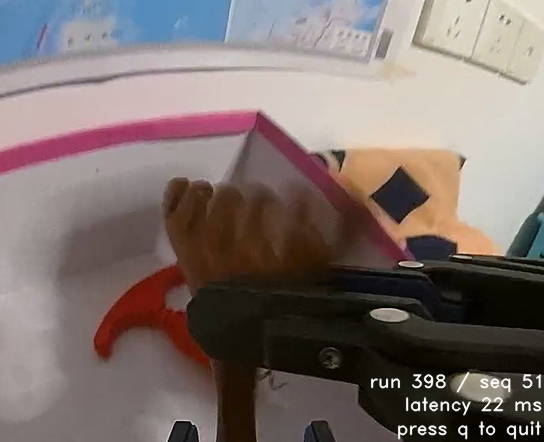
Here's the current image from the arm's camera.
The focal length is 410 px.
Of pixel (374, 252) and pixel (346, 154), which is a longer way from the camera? Pixel (346, 154).
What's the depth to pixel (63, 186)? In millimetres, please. 208 mm.
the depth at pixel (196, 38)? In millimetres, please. 243 mm.
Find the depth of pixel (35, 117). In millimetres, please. 214 mm.
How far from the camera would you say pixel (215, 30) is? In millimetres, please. 245 mm.
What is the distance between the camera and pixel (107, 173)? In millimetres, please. 220 mm.
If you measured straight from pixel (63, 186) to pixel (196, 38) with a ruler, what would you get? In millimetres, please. 123 mm.
